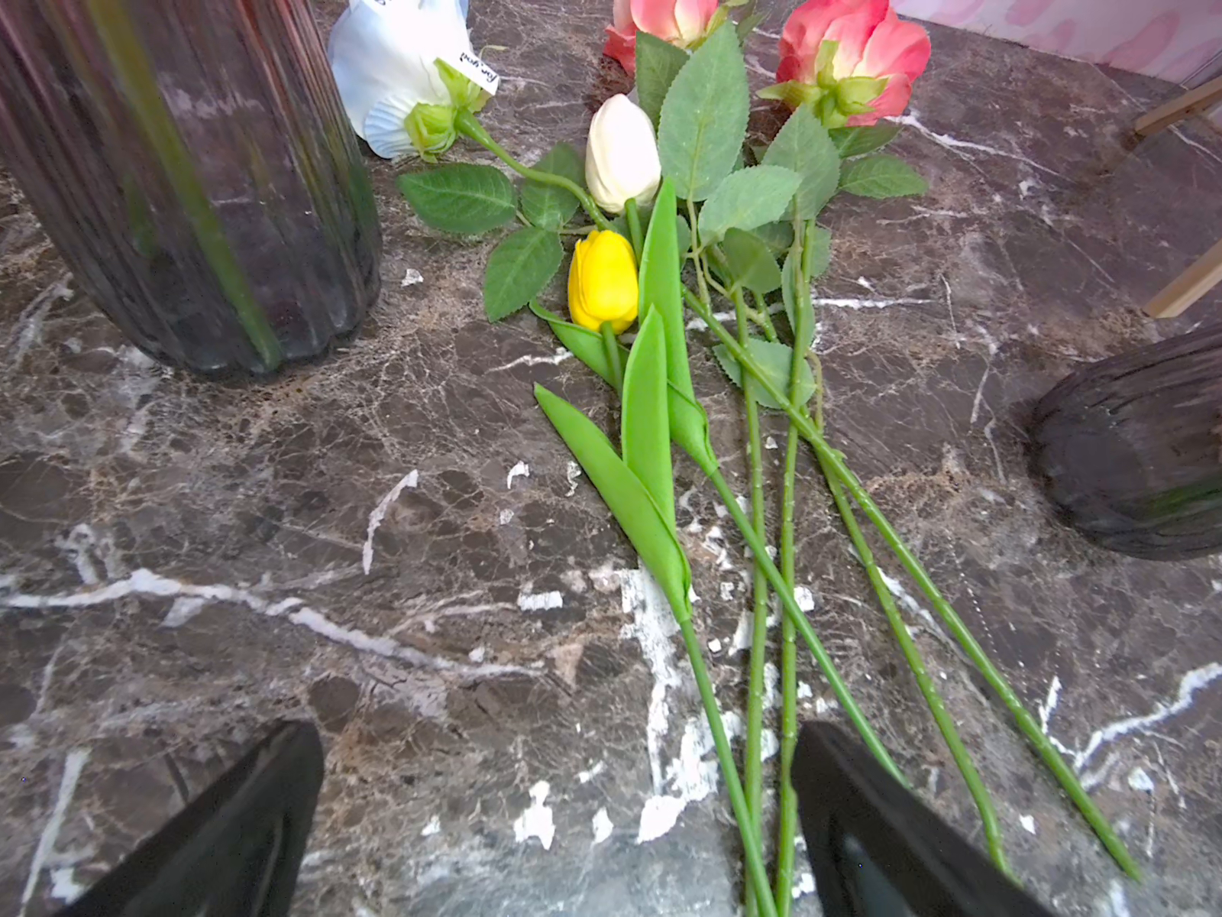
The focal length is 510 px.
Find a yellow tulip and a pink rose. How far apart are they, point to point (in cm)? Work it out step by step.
Yellow tulip: at (605, 272), depth ≈ 23.4 cm
Pink rose: at (859, 84), depth ≈ 29.3 cm
Difference across the image ≈ 19.3 cm
Depth difference = 29.3 − 23.4 = 5.9 cm
Total distance = √(difference across the image² + depth difference²) = √(19.3² + 5.9²) = 20.2 cm
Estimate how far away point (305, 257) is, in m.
0.17
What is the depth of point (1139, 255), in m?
0.38
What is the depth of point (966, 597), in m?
0.25
